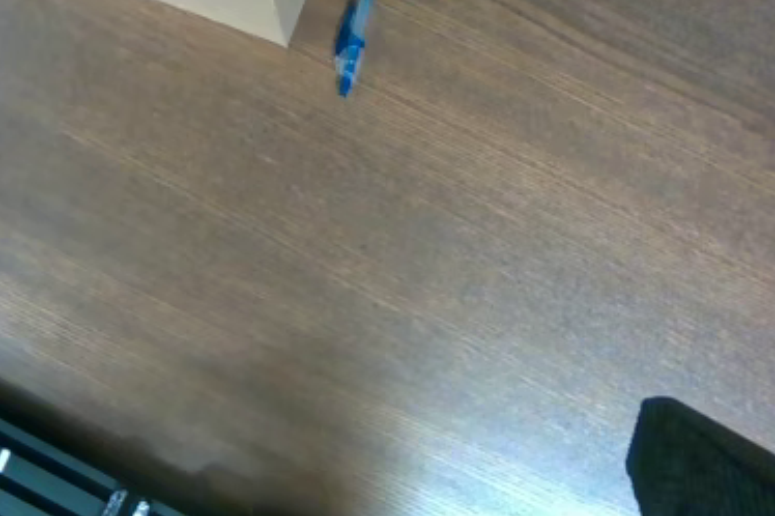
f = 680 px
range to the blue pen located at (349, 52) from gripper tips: 30.5 cm
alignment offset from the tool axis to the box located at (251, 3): 3.2 cm to the left, then 1.2 cm up
